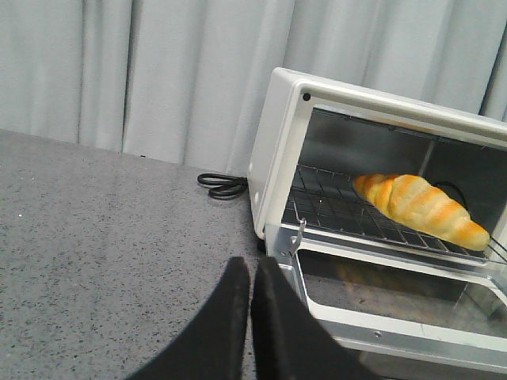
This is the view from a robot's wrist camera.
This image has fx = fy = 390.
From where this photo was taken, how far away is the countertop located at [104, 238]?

About 412 mm

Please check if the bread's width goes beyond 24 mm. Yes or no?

Yes

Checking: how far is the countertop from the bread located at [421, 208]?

About 337 mm

